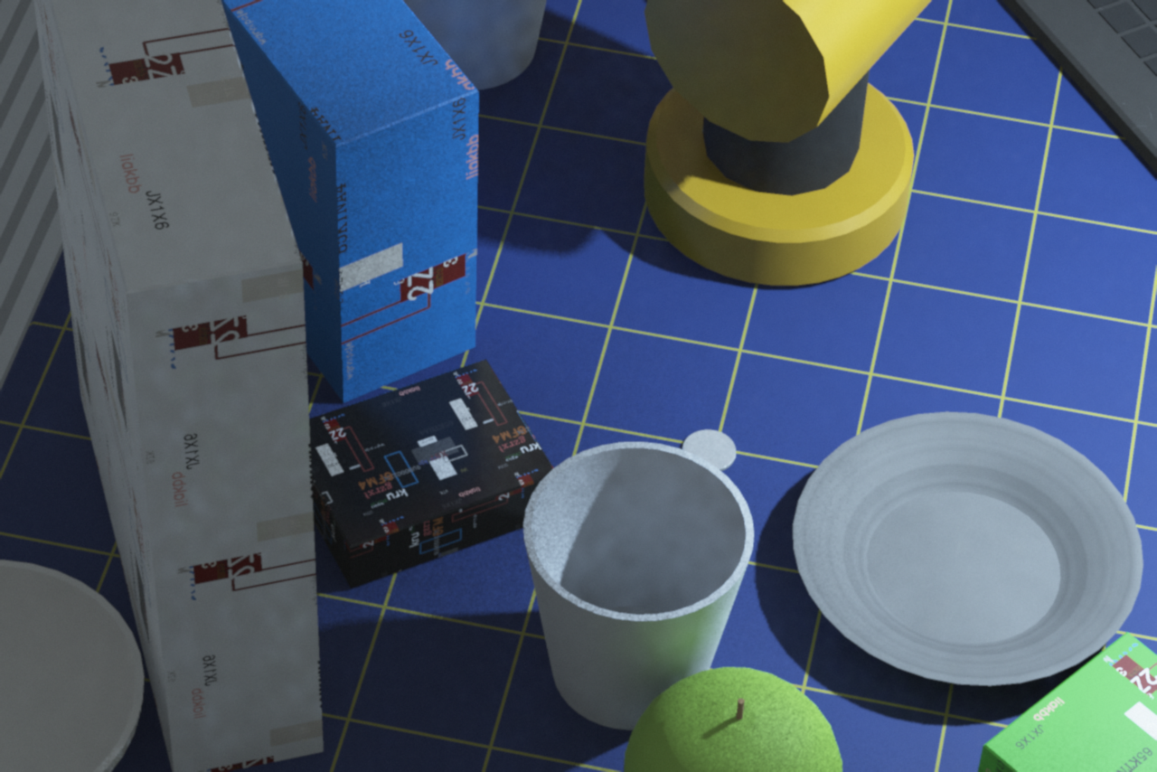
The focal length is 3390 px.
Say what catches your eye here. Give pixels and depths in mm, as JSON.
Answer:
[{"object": "plate", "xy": [967, 548], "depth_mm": 1394}, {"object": "cup", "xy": [634, 561], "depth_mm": 1353}]

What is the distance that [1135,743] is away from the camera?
130.1cm

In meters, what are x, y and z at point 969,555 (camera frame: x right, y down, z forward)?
(0.160, 0.069, 1.392)

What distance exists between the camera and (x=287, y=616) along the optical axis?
49.26 inches

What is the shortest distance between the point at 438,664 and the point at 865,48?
311mm

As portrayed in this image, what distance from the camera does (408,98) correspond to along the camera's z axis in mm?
1345

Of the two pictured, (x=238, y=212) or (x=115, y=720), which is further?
(x=115, y=720)

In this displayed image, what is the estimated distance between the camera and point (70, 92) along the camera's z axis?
1.17m

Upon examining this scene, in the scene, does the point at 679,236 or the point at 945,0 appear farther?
the point at 945,0

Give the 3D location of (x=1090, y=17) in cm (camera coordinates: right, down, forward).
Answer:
(24.1, -17.4, 159.9)

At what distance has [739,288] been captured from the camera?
1492 millimetres

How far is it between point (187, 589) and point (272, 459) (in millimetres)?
71

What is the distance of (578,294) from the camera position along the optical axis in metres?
1.49

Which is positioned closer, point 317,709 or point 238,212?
point 238,212

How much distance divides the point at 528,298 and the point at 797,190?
0.13 meters

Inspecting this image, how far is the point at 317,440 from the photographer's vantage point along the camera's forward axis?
1.39m

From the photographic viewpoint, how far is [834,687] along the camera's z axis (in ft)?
4.43

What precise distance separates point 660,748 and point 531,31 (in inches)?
17.00
